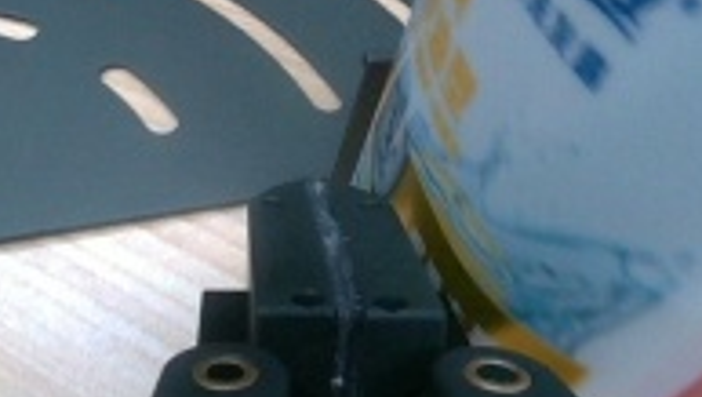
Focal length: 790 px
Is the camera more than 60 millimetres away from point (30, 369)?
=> Yes
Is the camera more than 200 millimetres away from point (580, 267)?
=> No
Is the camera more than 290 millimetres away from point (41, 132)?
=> No
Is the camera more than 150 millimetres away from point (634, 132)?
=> No
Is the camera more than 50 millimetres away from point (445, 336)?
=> Yes
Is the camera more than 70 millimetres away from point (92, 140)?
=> Yes
